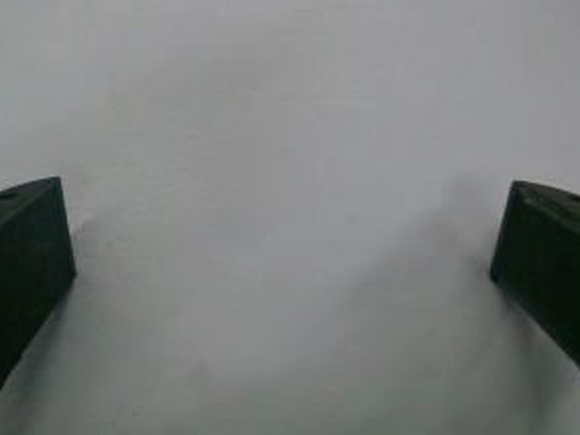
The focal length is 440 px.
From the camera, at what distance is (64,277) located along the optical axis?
0.290ft

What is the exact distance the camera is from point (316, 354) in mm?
93

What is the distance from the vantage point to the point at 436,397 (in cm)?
9.2

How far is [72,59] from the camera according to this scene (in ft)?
0.379

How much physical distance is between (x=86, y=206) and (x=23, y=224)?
3.1 centimetres

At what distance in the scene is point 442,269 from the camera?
10.3 cm

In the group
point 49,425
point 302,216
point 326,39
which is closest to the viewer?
point 49,425

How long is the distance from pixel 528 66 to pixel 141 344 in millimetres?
127

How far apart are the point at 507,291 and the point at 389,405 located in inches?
1.37

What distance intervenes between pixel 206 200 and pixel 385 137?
4.9 cm

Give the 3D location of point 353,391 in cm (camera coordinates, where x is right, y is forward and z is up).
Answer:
(1.2, 9.1, -3.5)

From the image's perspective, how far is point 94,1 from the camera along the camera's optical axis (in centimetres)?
12.4

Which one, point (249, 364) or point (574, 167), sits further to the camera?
point (574, 167)

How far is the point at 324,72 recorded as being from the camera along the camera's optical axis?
4.80 inches

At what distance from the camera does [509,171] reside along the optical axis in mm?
115

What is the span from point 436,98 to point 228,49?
59 mm

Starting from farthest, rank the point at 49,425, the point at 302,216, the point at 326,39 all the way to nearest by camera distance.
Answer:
the point at 326,39
the point at 302,216
the point at 49,425

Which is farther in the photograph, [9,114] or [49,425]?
[9,114]

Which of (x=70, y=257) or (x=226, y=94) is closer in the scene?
(x=70, y=257)

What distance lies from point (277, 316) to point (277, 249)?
15 mm

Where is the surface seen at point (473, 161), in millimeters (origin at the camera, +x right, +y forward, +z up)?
(46, 115, 14)

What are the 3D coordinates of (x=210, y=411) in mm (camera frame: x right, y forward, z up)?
(-16, 86, -38)

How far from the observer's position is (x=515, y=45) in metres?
0.133
